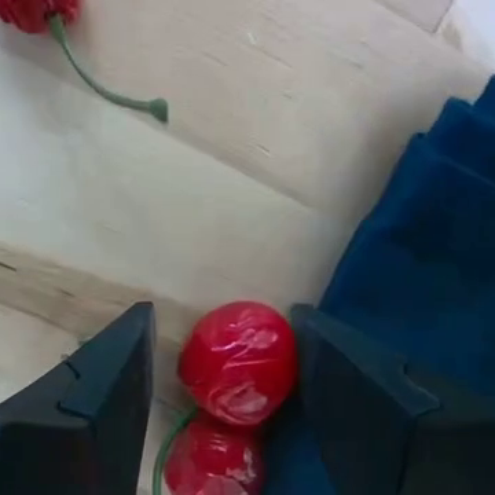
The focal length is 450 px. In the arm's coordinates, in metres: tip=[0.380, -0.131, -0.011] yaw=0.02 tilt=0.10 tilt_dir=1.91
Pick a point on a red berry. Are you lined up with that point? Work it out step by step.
Red berry: pixel (237, 360)
Spot straight below the gripper: (233, 321)
Offset right in the image ~ 0.000 m
Offset up in the image ~ -0.003 m
Image right, in the arm's axes = (cos(yaw), sin(yaw)) = (cos(0.02), sin(0.02)) = (1.000, 0.020)
Image up, in the arm's axes = (-sin(yaw), cos(yaw)) = (-0.020, 1.000)
Move = offset right * image right + offset up * image up = 0.000 * (1.000, 0.020) + (-0.003) * (-0.020, 1.000) = (0.000, -0.003) m
Goal = tip + move = (0.380, -0.131) + (0.000, -0.003) = (0.380, -0.134) m
Distance to move = sqrt(0.000**2 + (-0.003)**2) = 0.003 m
Lined up (within 0.02 m)? 0.003 < 0.02, so yes
